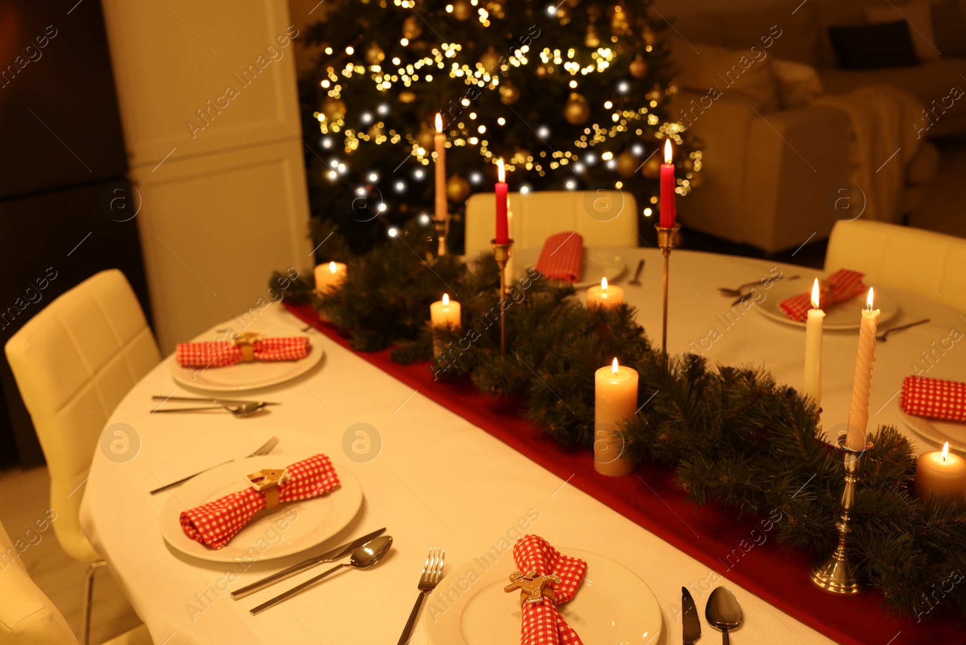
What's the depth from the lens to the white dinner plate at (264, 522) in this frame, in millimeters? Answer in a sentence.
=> The z-distance from the camera to the white dinner plate at (264, 522) is 1572 millimeters.
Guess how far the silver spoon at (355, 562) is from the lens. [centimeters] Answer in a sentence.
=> In camera coordinates, the silver spoon at (355, 562) has a depth of 149.6 centimeters.
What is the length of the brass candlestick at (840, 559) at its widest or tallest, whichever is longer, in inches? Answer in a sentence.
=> The span of the brass candlestick at (840, 559) along its longest direction is 7.1 inches.
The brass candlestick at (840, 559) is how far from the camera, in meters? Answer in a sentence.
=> From the lens, the brass candlestick at (840, 559) is about 1.409 meters away.
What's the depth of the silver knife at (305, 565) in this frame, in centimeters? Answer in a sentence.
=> From the viewpoint of this photo, the silver knife at (305, 565) is 149.9 centimeters away.
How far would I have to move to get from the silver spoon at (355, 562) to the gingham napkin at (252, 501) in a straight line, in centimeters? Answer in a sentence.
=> The actual distance between the silver spoon at (355, 562) and the gingham napkin at (252, 501) is close to 16.2 centimeters.
